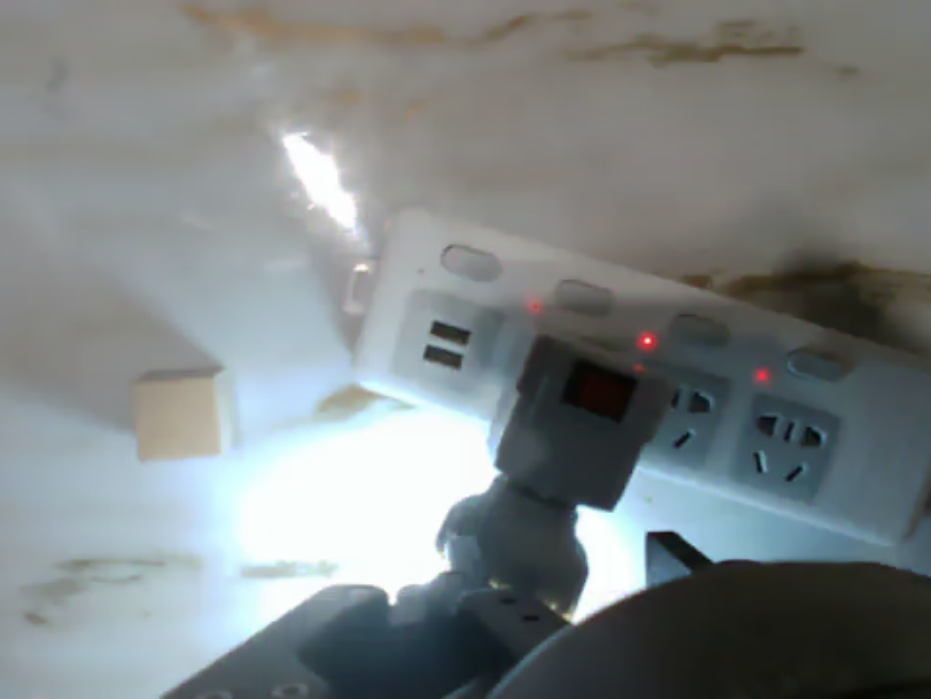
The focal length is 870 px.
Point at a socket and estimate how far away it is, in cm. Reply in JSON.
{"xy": [790, 433], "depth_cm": 29.3}
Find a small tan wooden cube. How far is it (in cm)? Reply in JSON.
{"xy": [181, 399], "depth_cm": 34.9}
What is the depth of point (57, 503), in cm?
35.3
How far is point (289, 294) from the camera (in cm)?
34.5
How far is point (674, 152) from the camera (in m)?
0.339
